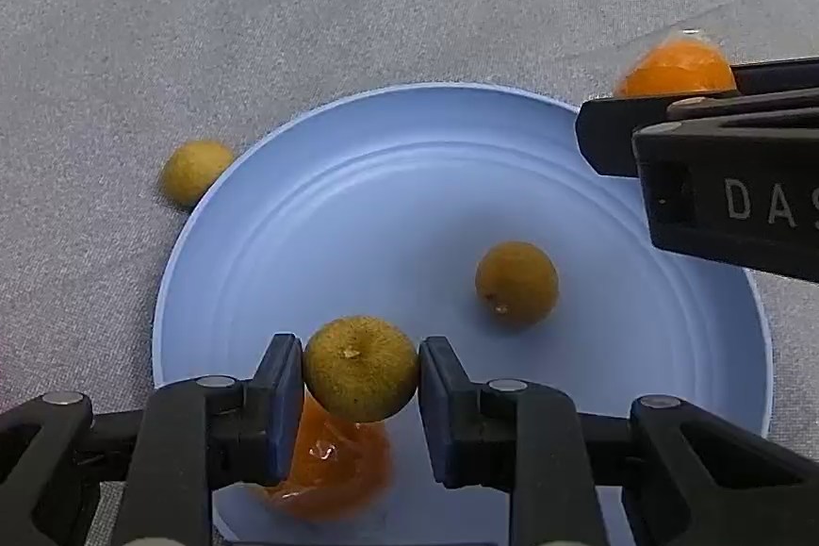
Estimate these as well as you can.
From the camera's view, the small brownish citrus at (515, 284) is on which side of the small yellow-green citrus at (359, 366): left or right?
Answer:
right
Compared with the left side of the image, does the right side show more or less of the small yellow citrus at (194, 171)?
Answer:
less
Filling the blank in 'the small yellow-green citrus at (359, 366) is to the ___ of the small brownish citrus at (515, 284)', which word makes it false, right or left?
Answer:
right
